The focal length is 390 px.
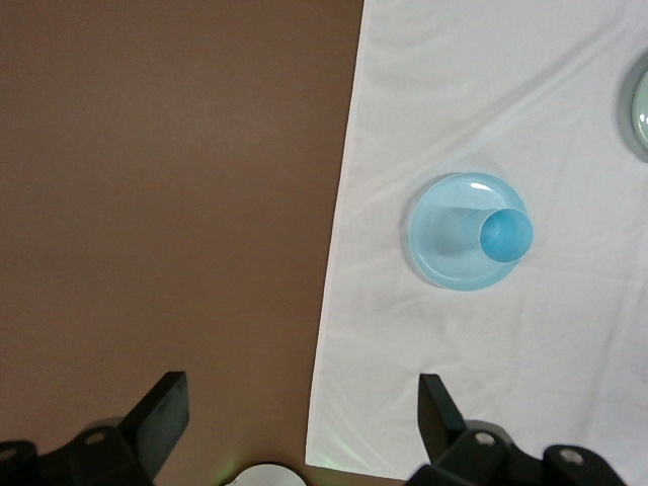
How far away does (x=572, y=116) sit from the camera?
0.580 metres

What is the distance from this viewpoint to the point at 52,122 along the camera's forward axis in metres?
0.587

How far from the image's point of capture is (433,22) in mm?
557

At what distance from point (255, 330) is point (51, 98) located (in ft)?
1.539

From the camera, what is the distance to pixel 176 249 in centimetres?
62.2

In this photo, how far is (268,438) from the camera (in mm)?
685

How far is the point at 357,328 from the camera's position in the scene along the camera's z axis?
644 mm

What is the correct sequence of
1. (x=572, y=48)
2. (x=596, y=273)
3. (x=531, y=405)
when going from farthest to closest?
1. (x=531, y=405)
2. (x=596, y=273)
3. (x=572, y=48)

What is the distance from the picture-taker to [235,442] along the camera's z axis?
27.08 inches

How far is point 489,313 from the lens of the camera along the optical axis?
63.7 centimetres

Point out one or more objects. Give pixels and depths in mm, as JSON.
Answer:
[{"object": "blue plate", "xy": [453, 274], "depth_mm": 620}, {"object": "cup", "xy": [504, 232], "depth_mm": 538}]

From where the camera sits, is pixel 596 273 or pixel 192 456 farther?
pixel 192 456

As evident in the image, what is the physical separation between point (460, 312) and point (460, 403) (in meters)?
0.164

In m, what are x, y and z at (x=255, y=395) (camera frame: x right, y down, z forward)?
(-0.122, 0.253, 0.670)

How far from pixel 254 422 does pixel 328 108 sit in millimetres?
535

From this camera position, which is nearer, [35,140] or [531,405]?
[35,140]

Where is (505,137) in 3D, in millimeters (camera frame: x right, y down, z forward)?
(268, -165, 585)

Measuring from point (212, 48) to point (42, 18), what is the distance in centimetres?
24.5
